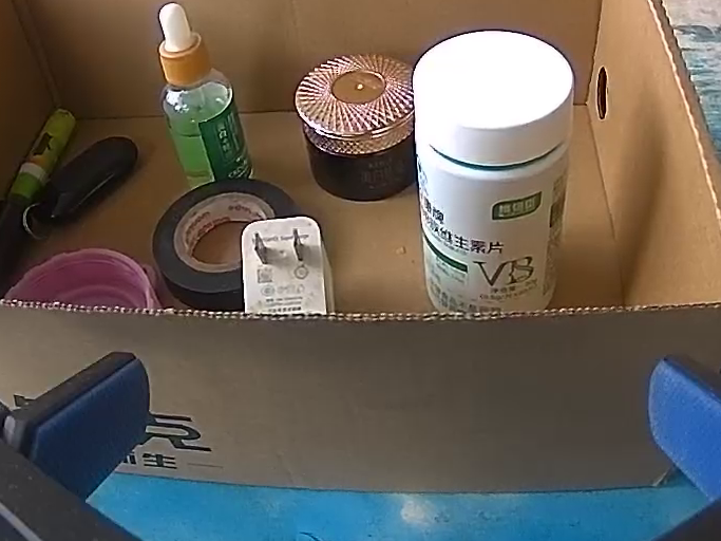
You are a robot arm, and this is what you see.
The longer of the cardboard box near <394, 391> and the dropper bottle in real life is the cardboard box.
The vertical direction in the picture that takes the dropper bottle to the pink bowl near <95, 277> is down.
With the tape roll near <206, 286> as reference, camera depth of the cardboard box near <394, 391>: closer.
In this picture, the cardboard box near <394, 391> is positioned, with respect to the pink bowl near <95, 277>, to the right.
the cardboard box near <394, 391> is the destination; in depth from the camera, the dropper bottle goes closer
